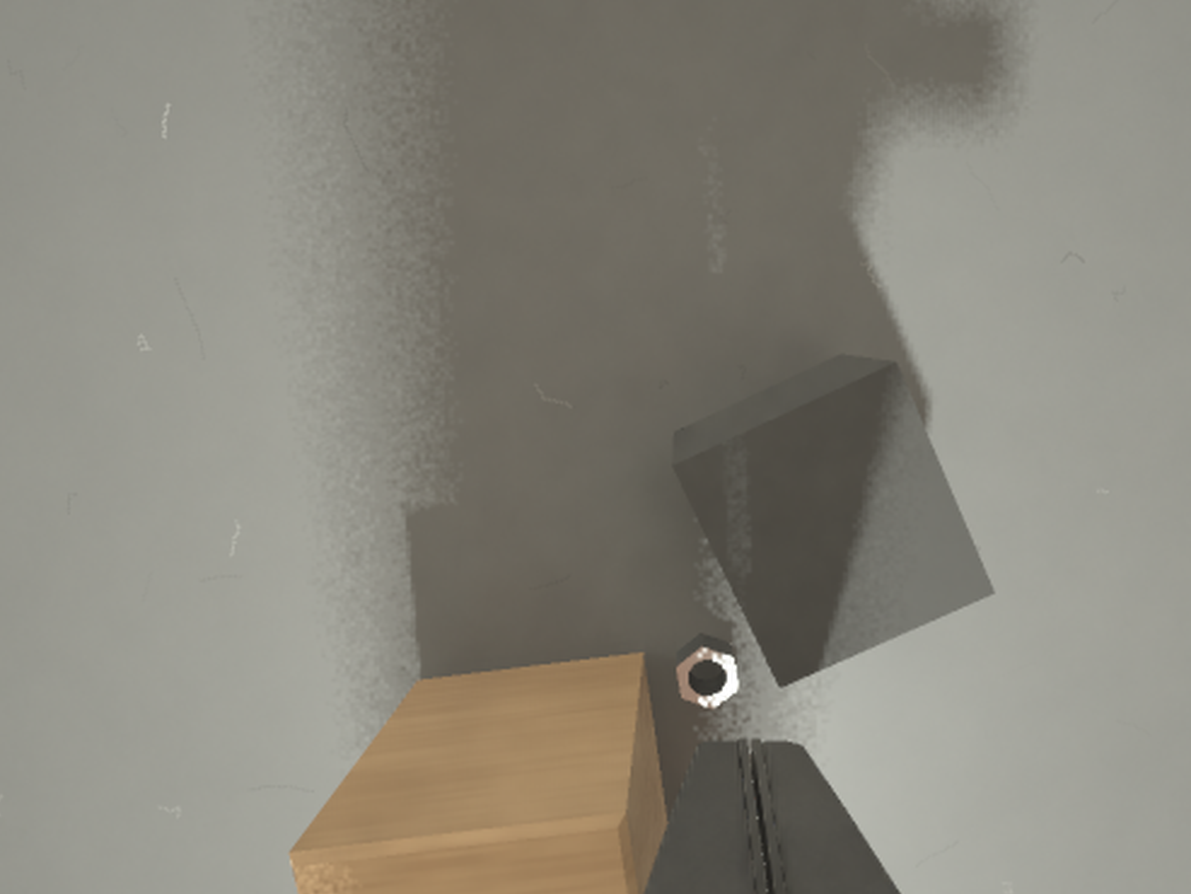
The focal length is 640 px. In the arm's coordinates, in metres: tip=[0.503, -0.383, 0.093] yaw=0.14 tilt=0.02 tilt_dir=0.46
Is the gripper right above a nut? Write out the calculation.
Nut: at (706, 687)
Going straight down, the gripper lands at: (730, 641)
Gap right in the picture ≈ -0.005 m
Gap up in the picture ≈ -0.009 m
Picture right, in the arm's axes = (cos(yaw), sin(yaw)) = (cos(0.14), sin(0.14)) = (0.990, 0.140)
Picture up, in the arm's axes = (-sin(yaw), cos(yaw)) = (-0.140, 0.990)
Move = gap right * picture right + gap up * picture up = -0.005 * (0.990, 0.140) + (-0.009) * (-0.140, 0.990) = (-0.004, -0.010) m
New position = tip + move = (0.503, -0.383) + (-0.004, -0.010) = (0.499, -0.393) m
Length of the move = sqrt((-0.004)^2 + (-0.010)^2) = 0.011 m
Lined up (within 0.02 m)? 0.011 < 0.02, so yes
